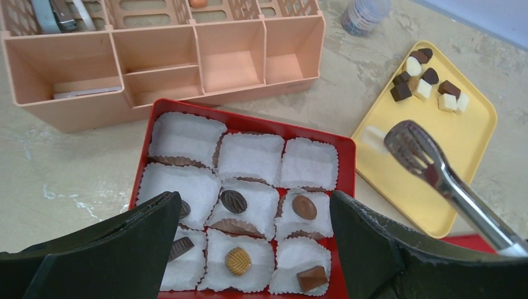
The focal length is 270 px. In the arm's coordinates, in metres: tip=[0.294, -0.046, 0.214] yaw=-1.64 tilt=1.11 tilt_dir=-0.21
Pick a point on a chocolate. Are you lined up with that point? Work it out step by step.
Chocolate: at (233, 200)
Spot straight below the gripper: (215, 211)
Error right in the picture ~ 0.021 m
Error up in the picture ~ 0.012 m
Picture right, in the arm's axes = (cos(yaw), sin(yaw)) = (cos(-1.64), sin(-1.64)) = (-0.069, -0.998)
Picture up, in the arm's axes = (-sin(yaw), cos(yaw)) = (0.998, -0.069)
Move = error right * picture right + error up * picture up = 0.021 * (-0.069, -0.998) + 0.012 * (0.998, -0.069) = (0.011, -0.022) m
Target = tip + move = (0.294, -0.046) + (0.011, -0.022) = (0.305, -0.068) m
Length of the move = sqrt(0.011**2 + (-0.022)**2) = 0.025 m
Lined up (within 0.02 m)? 0.025 >= 0.02, so no
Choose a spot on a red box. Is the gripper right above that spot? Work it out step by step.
Red box: at (239, 123)
Spot straight below the gripper: (215, 211)
Error right in the picture ~ 0.020 m
Error up in the picture ~ 0.106 m
Picture right, in the arm's axes = (cos(yaw), sin(yaw)) = (cos(-1.64), sin(-1.64)) = (-0.069, -0.998)
Picture up, in the arm's axes = (-sin(yaw), cos(yaw)) = (0.998, -0.069)
Move = error right * picture right + error up * picture up = 0.020 * (-0.069, -0.998) + 0.106 * (0.998, -0.069) = (0.104, -0.027) m
Target = tip + move = (0.294, -0.046) + (0.104, -0.027) = (0.398, -0.073) m
Length of the move = sqrt(0.104**2 + (-0.027)**2) = 0.107 m
Lined up (within 0.02 m)? 0.107 >= 0.02, so no
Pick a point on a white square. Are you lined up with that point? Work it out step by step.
White square: at (249, 151)
Spot straight below the gripper: (215, 211)
Error right in the picture ~ 0.039 m
Error up in the picture ~ 0.076 m
Picture right, in the arm's axes = (cos(yaw), sin(yaw)) = (cos(-1.64), sin(-1.64)) = (-0.069, -0.998)
Picture up, in the arm's axes = (-sin(yaw), cos(yaw)) = (0.998, -0.069)
Move = error right * picture right + error up * picture up = 0.039 * (-0.069, -0.998) + 0.076 * (0.998, -0.069) = (0.073, -0.044) m
Target = tip + move = (0.294, -0.046) + (0.073, -0.044) = (0.367, -0.090) m
Length of the move = sqrt(0.073**2 + (-0.044)**2) = 0.085 m
Lined up (within 0.02 m)? 0.085 >= 0.02, so no
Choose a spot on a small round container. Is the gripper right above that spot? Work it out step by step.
Small round container: at (360, 24)
Spot straight below the gripper: (215, 211)
Error right in the picture ~ 0.213 m
Error up in the picture ~ 0.299 m
Picture right, in the arm's axes = (cos(yaw), sin(yaw)) = (cos(-1.64), sin(-1.64)) = (-0.069, -0.998)
Picture up, in the arm's axes = (-sin(yaw), cos(yaw)) = (0.998, -0.069)
Move = error right * picture right + error up * picture up = 0.213 * (-0.069, -0.998) + 0.299 * (0.998, -0.069) = (0.284, -0.233) m
Target = tip + move = (0.294, -0.046) + (0.284, -0.233) = (0.578, -0.279) m
Length of the move = sqrt(0.284**2 + (-0.233)**2) = 0.367 m
Lined up (within 0.02 m)? 0.367 >= 0.02, so no
